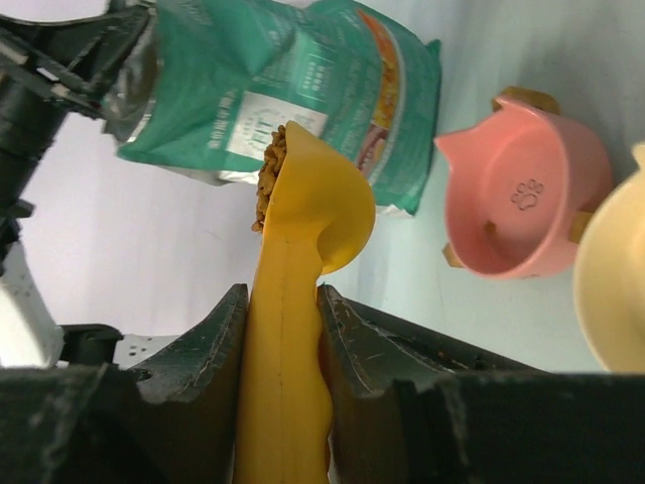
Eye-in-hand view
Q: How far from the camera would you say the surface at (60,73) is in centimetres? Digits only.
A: 31.8
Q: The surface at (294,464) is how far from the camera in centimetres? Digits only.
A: 8.4
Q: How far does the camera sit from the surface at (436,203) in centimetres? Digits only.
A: 50.3
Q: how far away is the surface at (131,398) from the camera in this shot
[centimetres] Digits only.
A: 3.9
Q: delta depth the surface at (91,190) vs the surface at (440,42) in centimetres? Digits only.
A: 26.5
